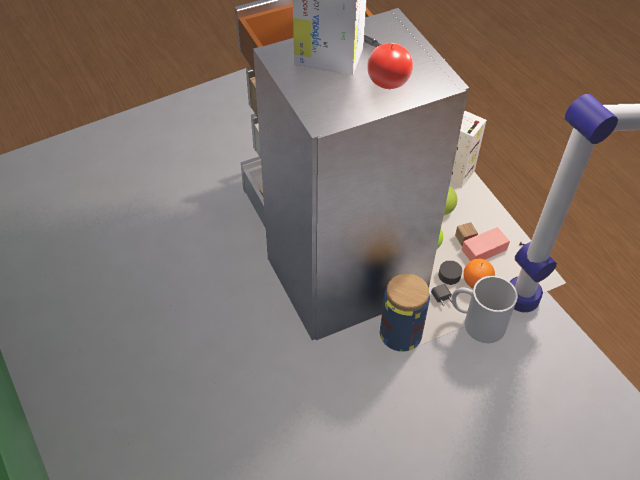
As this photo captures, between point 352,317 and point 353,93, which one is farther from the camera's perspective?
point 352,317

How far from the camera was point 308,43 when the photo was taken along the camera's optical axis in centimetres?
119.2

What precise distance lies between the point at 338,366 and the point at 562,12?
264.0cm

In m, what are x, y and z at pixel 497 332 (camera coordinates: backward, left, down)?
(-1.527, -0.340, 0.177)

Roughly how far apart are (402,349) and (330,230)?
34.6cm

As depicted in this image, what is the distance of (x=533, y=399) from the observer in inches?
58.27

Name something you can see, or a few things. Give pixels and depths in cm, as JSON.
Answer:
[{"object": "block", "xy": [485, 245], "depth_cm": 166.7}, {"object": "cap", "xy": [450, 272], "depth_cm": 163.4}]

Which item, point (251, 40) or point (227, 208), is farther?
point (227, 208)

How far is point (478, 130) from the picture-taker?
5.578 feet

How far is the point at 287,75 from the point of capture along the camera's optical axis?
121.6 centimetres

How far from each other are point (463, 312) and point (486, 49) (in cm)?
212.3

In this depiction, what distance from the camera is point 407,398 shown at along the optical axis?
1.479 m

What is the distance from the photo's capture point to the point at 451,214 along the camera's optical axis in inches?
69.34

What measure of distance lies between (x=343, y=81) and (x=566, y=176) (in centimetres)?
41.2

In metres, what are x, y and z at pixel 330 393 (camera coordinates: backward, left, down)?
(-1.484, -0.020, 0.286)

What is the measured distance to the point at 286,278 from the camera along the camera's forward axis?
1578mm

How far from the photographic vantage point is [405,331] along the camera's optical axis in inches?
58.16
